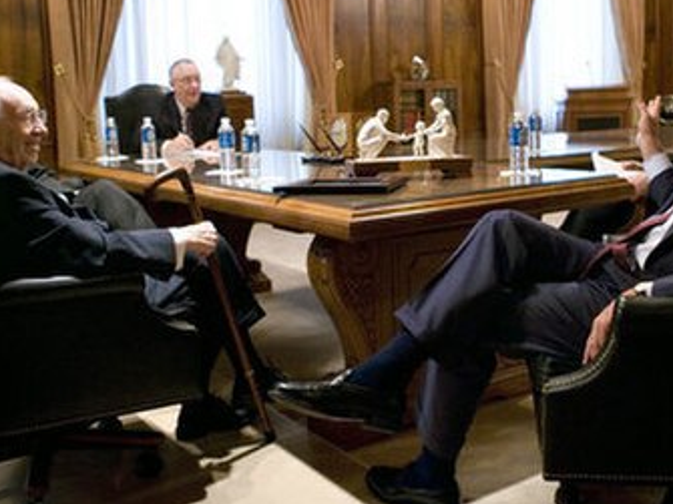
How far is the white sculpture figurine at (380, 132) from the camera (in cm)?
307.6
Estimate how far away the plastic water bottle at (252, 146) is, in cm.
322.5
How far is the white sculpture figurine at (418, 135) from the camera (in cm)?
303.3
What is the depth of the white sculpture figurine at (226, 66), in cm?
622.7
